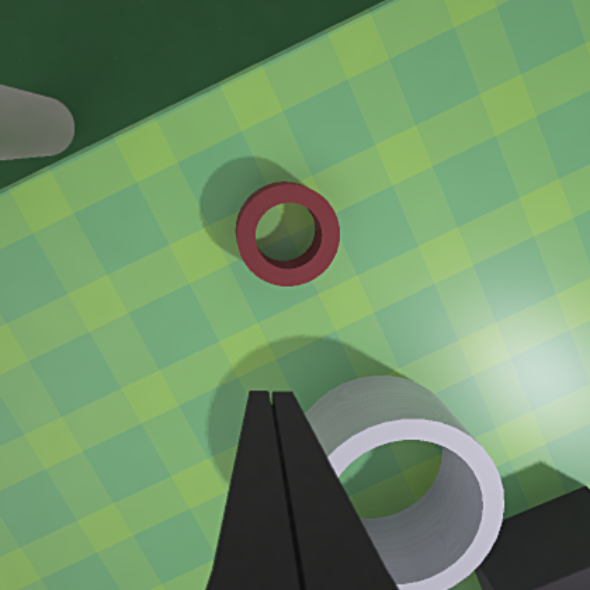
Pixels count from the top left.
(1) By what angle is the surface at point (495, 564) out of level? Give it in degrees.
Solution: ~90 degrees
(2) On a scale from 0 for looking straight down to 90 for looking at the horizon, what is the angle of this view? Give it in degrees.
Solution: ~18 degrees
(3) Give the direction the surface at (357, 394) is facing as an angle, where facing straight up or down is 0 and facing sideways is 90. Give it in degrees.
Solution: ~90 degrees
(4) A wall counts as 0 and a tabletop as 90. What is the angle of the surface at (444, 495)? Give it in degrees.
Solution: ~0 degrees
